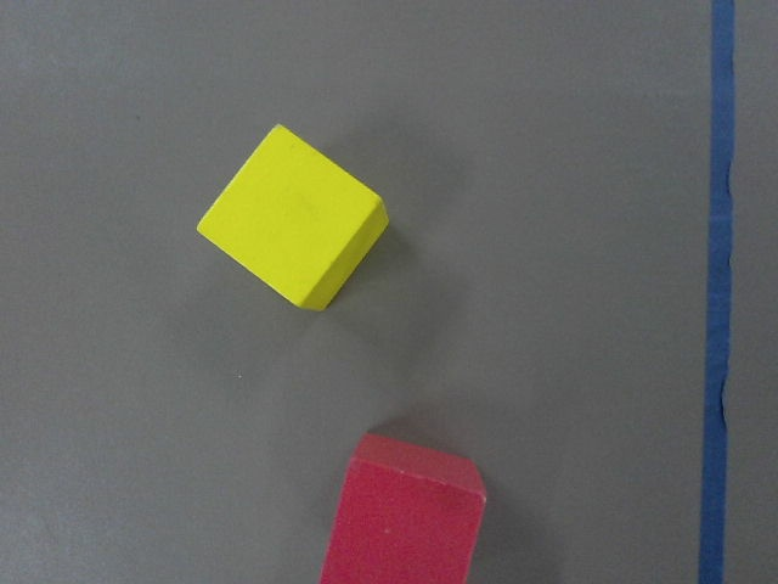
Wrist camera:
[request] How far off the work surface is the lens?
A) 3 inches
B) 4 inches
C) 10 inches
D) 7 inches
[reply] C) 10 inches
